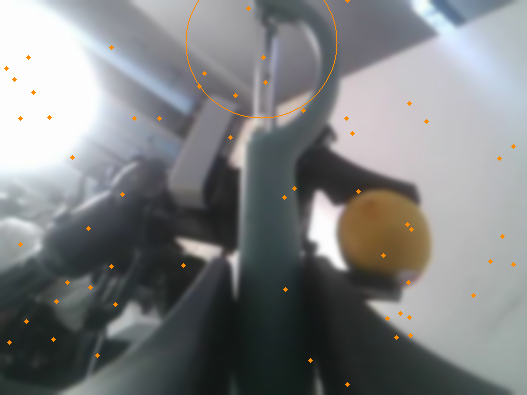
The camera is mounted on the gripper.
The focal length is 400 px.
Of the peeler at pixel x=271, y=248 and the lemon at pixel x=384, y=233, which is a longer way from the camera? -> the lemon
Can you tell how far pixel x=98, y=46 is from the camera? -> roughly 253.5 cm
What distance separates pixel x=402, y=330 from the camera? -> roughly 48.6 cm
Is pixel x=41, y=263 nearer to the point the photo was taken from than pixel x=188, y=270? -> yes
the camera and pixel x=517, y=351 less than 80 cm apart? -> yes
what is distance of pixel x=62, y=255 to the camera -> roughly 34.4 cm
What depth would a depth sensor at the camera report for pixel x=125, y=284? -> roughly 120.4 cm
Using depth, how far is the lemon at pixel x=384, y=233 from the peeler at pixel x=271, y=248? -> roughly 14.7 cm
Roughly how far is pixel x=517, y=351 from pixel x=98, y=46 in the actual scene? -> roughly 268.5 cm
